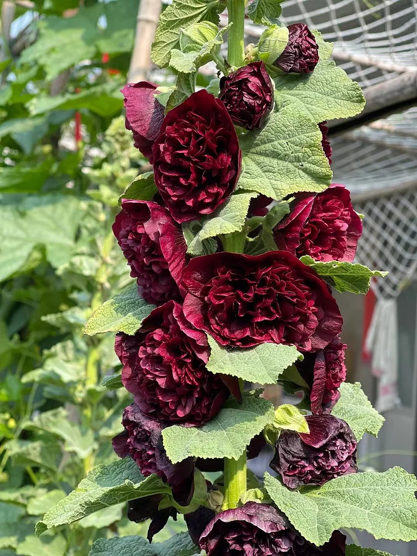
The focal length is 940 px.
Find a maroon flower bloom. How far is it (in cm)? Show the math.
Pixel: (260, 301)
Opposite edges: (182, 283), (341, 317)
Span in pixels = √((341 − 182)² + (317 − 283)²) = 163 px
Actual span ≈ 10.0 cm
Distance from the camera = focal length × actual span / span in pixels = 940 × 10.0 / 163 = 57.7 cm
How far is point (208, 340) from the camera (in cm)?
56.6
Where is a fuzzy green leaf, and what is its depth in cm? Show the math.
Pixel: (103, 493)
Opposite edges: (36, 524), (155, 475)
Span in pixels = √((155 − 36)² + (524 − 475)²) = 129 px
Actual span ≈ 8.3 cm
Distance from the camera = focal length × actual span / span in pixels = 940 × 8.3 / 129 = 60.5 cm
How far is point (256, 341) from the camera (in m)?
0.568
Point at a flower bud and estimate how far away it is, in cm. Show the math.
Pixel: (248, 95)
Opposite edges: (247, 129), (249, 64)
Span in pixels = √((249 − 247)² + (129 − 64)²) = 65 px
Actual span ≈ 4.1 cm
Distance from the camera = focal length × actual span / span in pixels = 940 × 4.1 / 65 = 59.3 cm
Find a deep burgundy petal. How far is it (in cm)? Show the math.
Pixel: (143, 114)
Opposite edges: (139, 82), (150, 161)
Span in pixels = √((150 − 139)² + (161 − 82)²) = 80 px
Actual span ≈ 5.5 cm
Distance from the camera = focal length × actual span / span in pixels = 940 × 5.5 / 80 = 64.6 cm
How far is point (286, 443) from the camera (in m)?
0.597
